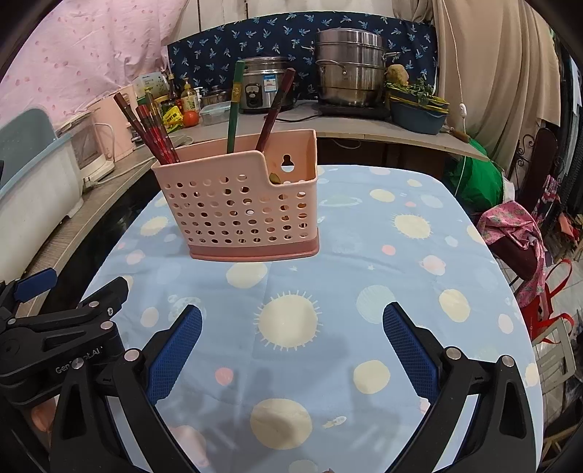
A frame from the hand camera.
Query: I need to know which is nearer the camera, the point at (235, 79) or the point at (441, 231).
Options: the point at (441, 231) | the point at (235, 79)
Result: the point at (235, 79)
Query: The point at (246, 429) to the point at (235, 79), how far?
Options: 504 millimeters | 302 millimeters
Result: 302 millimeters
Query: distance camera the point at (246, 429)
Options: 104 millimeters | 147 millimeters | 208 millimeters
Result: 147 millimeters
